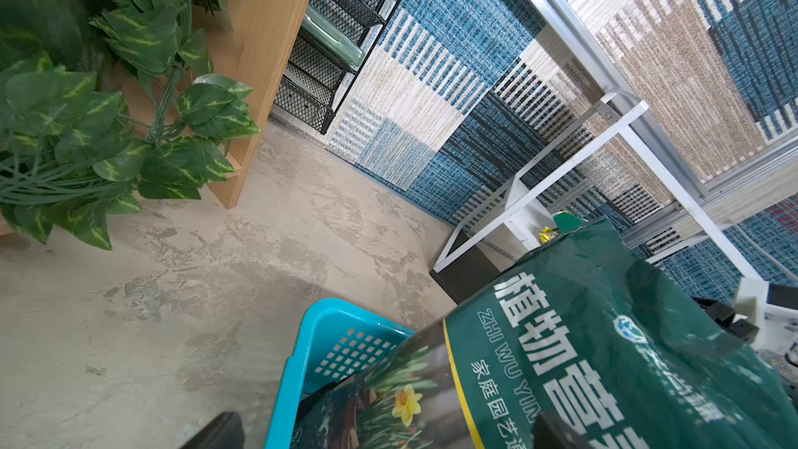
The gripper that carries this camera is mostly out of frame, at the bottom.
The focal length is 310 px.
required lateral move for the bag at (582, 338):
Right.
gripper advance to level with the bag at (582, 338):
3.4 in.
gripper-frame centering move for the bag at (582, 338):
Right 4.7 in / down 1.7 in.
